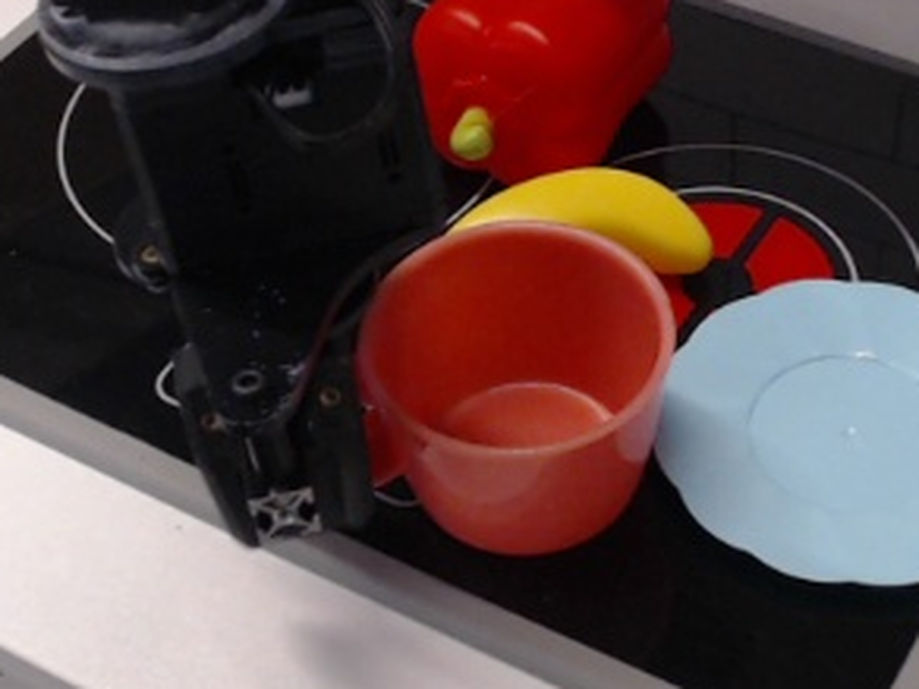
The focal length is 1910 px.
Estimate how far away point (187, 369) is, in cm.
31.9
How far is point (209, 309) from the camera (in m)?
0.307
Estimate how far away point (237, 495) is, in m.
0.333
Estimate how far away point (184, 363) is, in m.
0.321
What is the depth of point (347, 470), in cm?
34.5
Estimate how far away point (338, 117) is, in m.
0.298
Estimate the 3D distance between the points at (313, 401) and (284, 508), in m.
0.023
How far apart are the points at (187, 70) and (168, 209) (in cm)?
3.1
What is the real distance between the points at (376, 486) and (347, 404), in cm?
2.7
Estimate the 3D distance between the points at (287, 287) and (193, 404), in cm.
2.6
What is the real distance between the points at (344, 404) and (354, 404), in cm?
0.2
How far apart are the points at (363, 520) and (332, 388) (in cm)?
4.0
